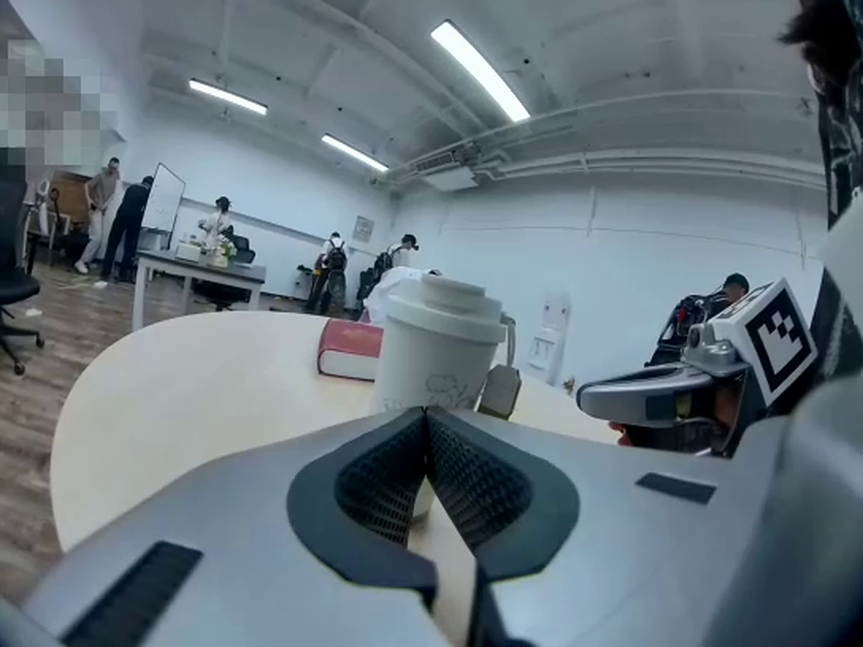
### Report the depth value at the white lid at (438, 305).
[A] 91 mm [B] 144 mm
B

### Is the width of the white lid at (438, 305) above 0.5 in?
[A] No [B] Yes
B

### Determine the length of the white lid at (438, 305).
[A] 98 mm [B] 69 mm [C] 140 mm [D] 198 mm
B

